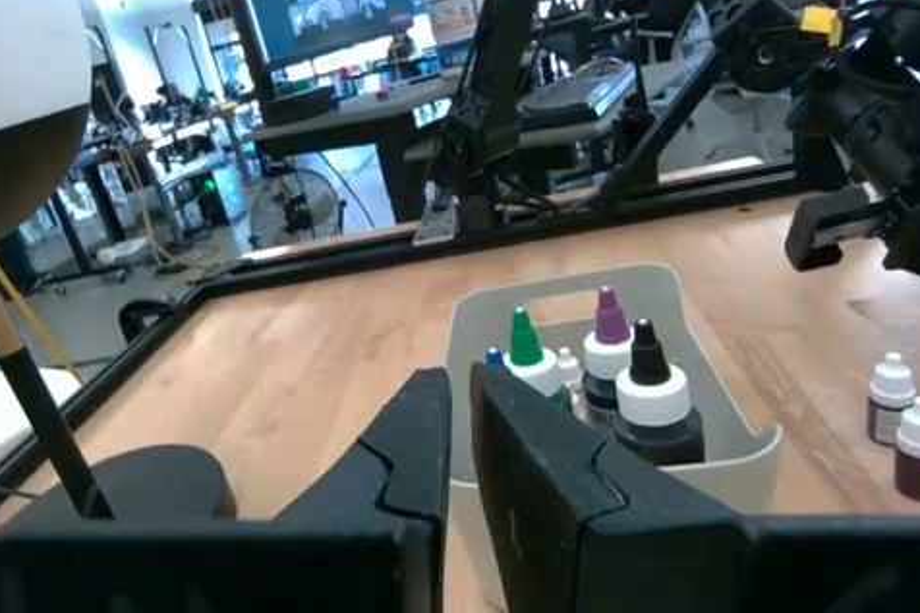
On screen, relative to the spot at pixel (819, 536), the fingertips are higher.
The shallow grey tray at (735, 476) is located 16.8 centimetres from the end effector's fingertips.
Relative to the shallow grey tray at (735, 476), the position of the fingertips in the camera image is higher.
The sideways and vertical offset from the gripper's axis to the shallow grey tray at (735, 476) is 11.1 centimetres to the right and 8.9 centimetres down.
